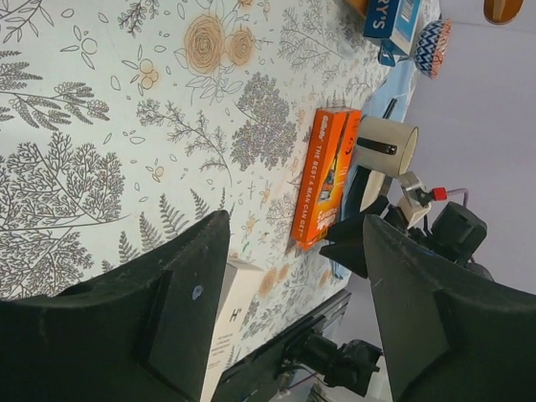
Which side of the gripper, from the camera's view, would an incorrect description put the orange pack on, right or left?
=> left
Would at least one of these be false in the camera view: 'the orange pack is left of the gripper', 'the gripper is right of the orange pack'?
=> yes
